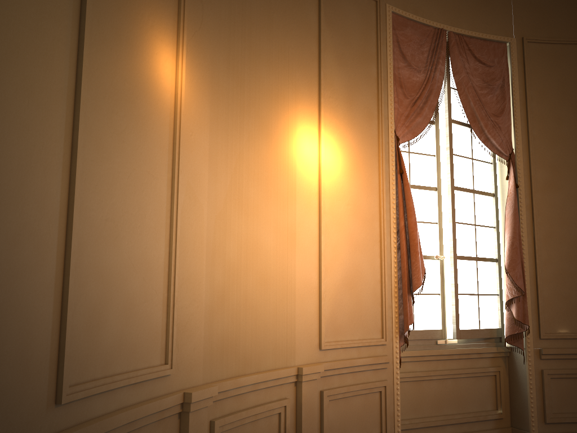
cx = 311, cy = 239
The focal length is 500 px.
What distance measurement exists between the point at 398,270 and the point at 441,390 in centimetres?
114

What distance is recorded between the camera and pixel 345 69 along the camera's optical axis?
3.79m

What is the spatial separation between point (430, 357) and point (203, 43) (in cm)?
305

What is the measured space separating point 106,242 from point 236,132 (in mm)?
1222

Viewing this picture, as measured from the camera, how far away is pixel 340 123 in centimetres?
369

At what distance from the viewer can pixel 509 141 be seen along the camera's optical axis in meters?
4.61

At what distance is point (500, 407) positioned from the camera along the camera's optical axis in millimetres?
4476

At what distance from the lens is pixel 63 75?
157cm

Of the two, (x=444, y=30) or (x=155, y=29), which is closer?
(x=155, y=29)

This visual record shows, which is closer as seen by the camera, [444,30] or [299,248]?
[299,248]

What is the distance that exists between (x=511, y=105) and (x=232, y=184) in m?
3.19

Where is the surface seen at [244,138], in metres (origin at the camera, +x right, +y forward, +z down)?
(-0.38, 2.87, -0.58)

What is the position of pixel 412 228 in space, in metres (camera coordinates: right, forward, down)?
(0.79, 3.90, -0.09)

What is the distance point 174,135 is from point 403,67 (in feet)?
8.43

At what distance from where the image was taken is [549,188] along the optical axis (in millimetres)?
4588

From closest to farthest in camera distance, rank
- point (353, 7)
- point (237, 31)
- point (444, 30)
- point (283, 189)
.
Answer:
point (237, 31), point (283, 189), point (353, 7), point (444, 30)

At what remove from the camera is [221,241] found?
261 cm

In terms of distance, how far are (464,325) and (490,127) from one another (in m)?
1.78

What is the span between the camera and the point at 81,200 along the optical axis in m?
1.65

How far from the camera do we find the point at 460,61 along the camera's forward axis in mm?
4512

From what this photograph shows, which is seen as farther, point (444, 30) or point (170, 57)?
point (444, 30)

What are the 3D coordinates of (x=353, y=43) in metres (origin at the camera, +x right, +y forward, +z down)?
(0.33, 3.89, -1.52)

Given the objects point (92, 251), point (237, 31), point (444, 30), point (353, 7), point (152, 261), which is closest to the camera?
point (92, 251)
